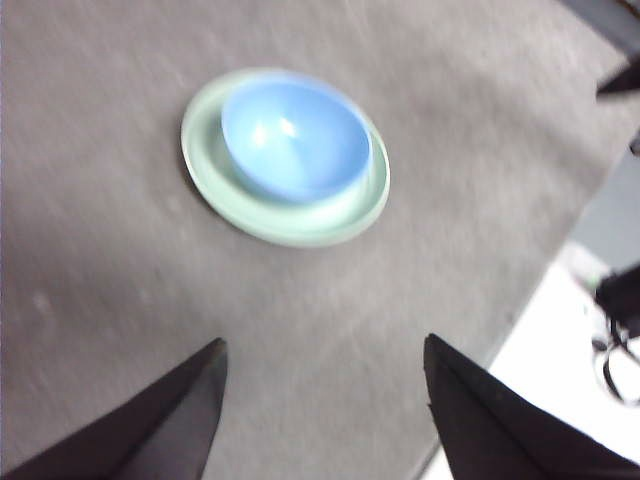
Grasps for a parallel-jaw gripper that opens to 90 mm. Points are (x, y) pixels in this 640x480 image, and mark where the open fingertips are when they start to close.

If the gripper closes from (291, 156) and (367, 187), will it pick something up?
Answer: Yes

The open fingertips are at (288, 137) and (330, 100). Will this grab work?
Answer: Yes

